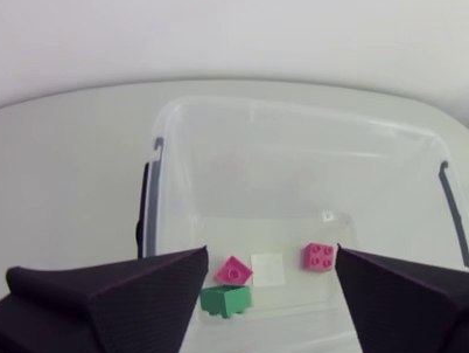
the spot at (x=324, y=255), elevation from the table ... 0.019 meters
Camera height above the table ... 0.321 meters
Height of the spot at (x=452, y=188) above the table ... 0.167 meters
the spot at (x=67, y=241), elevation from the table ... 0.000 meters
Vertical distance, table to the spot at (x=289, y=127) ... 0.162 meters
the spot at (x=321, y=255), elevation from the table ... 0.019 meters
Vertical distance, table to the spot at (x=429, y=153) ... 0.164 meters
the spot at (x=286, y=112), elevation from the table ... 0.175 meters
